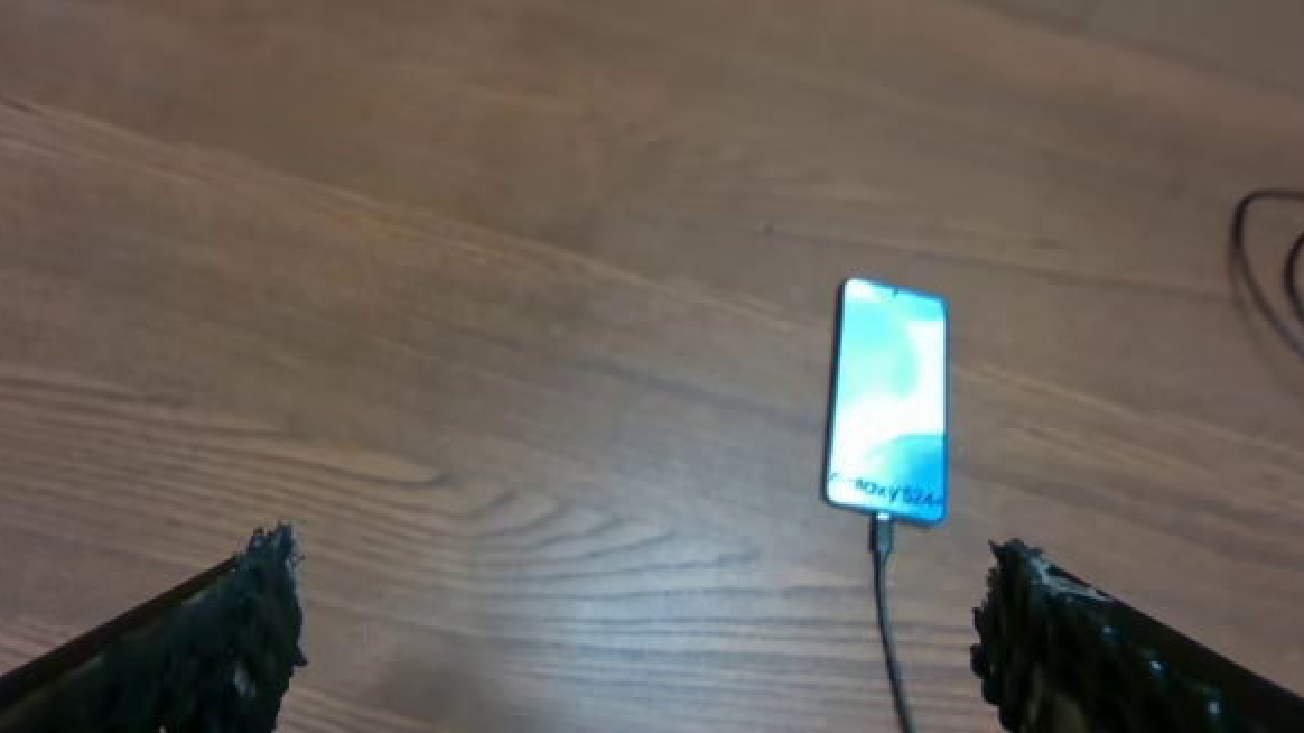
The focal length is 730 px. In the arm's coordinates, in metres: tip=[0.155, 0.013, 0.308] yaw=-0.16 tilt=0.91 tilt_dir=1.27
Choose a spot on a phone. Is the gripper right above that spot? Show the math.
Phone: pixel (883, 478)
Going straight down, the gripper lands at: (537, 653)
Gap right in the image ~ 0.202 m
Gap up in the image ~ 0.099 m
Image right, in the arm's axes = (cos(yaw), sin(yaw)) = (cos(-0.16), sin(-0.16)) = (0.987, -0.159)
Image up, in the arm's axes = (-sin(yaw), cos(yaw)) = (0.159, 0.987)
Move = gap right * image right + gap up * image up = 0.202 * (0.987, -0.159) + 0.099 * (0.159, 0.987) = (0.215, 0.066) m
Target = tip + move = (0.155, 0.013) + (0.215, 0.066) = (0.370, 0.079) m
Length of the move = sqrt(0.215**2 + 0.066**2) = 0.225 m
Lined up (within 0.02 m)? 0.225 >= 0.02, so no
